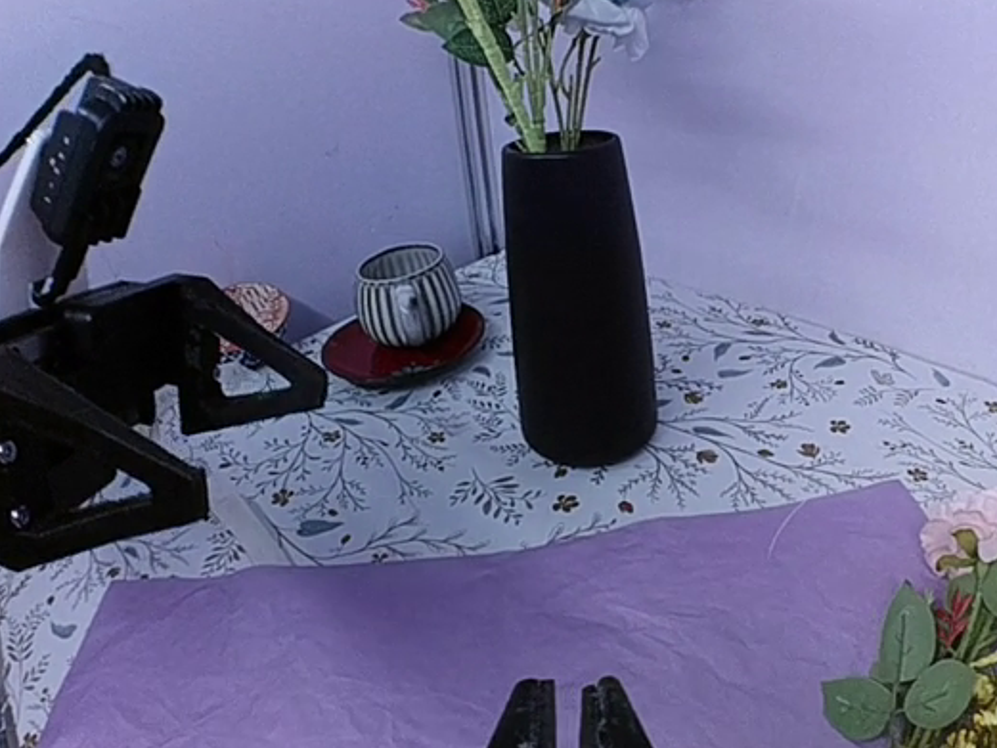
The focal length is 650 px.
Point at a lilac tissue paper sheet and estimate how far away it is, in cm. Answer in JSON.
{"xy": [289, 699], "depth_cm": 29.1}
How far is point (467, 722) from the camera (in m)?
0.28
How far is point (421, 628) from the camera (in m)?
0.33
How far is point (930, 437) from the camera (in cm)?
42.9
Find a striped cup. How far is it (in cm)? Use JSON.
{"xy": [408, 295], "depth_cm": 54.3}
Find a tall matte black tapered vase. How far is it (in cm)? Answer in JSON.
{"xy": [578, 295], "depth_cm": 38.0}
